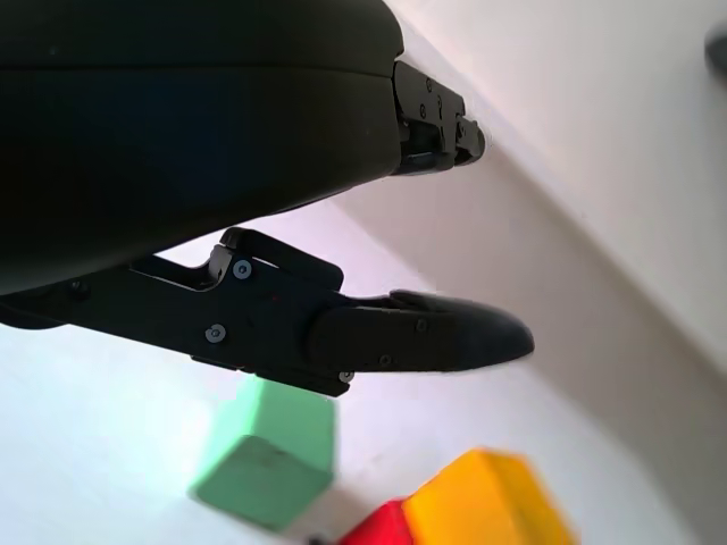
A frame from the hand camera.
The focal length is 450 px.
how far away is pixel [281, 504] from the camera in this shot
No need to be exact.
20 centimeters from the camera.
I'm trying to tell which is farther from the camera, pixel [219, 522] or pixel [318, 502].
I think pixel [318, 502].
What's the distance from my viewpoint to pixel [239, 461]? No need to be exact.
19 centimeters.
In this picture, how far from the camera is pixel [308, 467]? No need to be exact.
That's 19 centimeters.
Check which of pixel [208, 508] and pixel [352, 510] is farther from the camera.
Looks like pixel [352, 510].
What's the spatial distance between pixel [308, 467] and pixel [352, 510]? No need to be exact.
Around 6 centimeters.
